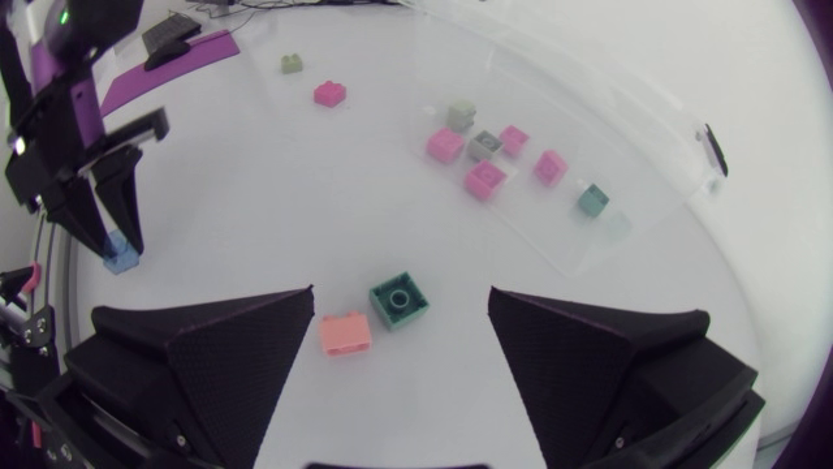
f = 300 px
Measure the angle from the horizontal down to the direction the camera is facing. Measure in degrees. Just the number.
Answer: 55
